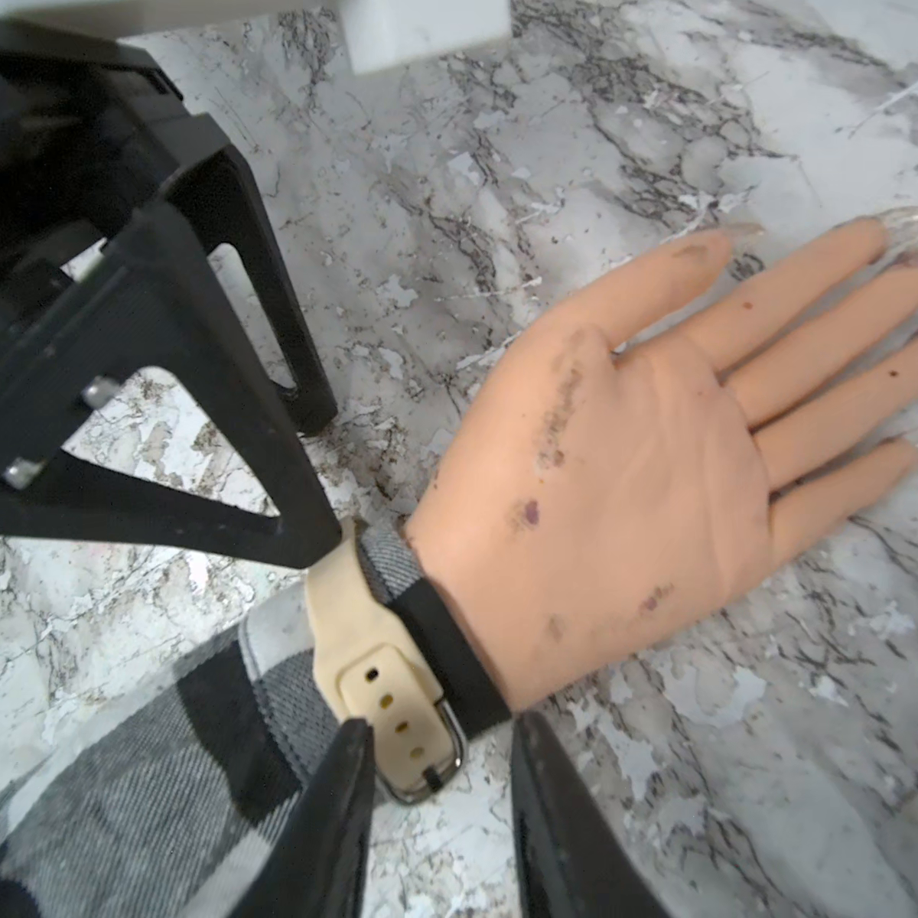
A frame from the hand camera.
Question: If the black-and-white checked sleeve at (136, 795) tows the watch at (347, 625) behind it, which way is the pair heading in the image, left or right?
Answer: left

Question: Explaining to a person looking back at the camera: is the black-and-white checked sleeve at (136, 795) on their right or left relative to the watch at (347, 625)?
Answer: right

